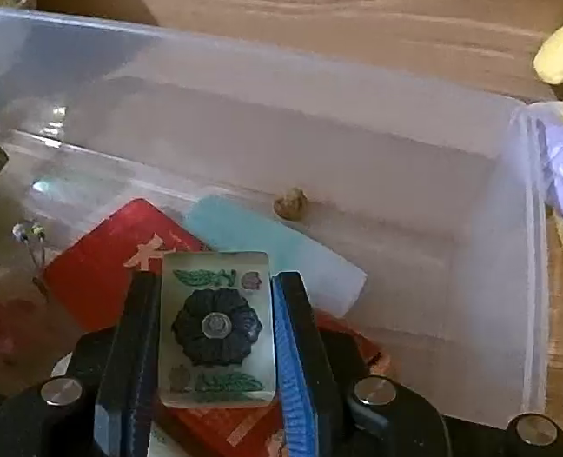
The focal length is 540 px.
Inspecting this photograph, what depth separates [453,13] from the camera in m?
0.256

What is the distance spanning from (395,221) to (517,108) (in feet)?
0.243

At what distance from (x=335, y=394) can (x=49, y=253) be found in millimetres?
166

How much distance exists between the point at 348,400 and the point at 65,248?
16.5 centimetres

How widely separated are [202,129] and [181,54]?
37 millimetres

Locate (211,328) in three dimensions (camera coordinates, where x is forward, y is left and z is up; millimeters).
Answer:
(112, 14, -21)

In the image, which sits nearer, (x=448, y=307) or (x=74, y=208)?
(x=448, y=307)

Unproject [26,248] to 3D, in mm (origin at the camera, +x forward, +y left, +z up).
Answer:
(207, 106, -11)

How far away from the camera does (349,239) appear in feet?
0.724

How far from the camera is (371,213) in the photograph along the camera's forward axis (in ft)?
0.732

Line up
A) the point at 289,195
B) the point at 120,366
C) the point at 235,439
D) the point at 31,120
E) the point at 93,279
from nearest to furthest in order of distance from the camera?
the point at 120,366
the point at 235,439
the point at 93,279
the point at 289,195
the point at 31,120

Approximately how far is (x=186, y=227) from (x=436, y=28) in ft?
0.561

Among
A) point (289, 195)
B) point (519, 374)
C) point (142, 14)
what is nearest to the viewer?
point (519, 374)

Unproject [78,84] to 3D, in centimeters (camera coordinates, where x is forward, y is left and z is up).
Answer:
(21.2, 8.6, 6.1)

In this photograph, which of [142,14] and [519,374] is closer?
[519,374]

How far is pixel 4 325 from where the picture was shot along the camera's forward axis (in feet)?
0.578

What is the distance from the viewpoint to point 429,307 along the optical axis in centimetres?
20.3

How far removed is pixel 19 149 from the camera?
0.244 metres

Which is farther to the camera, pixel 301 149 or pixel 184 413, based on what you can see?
pixel 301 149

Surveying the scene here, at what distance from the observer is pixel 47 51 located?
200 millimetres

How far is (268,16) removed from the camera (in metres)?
0.282

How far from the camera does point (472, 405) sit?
0.142 meters

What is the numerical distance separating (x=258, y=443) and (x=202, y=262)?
0.057 m
